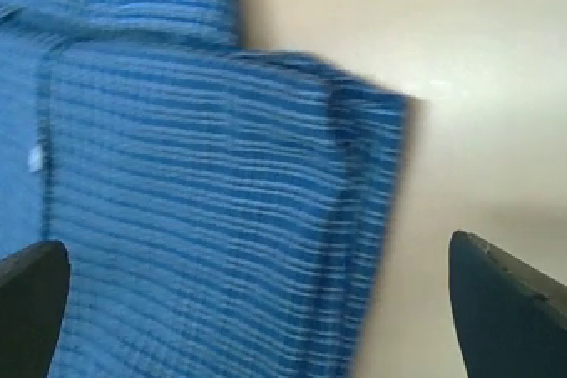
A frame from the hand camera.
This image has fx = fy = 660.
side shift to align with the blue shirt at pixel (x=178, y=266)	Left 4.1 cm.
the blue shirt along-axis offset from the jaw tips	8.1 cm.
